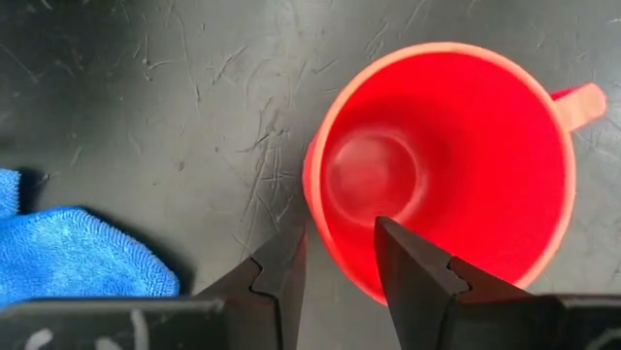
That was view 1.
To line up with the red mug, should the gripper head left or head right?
right
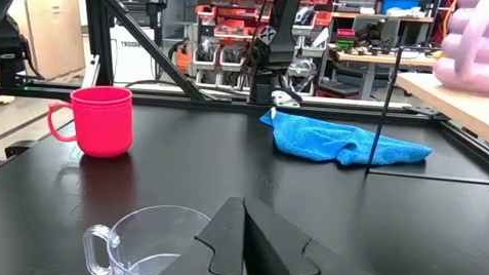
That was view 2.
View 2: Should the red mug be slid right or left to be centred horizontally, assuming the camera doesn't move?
right
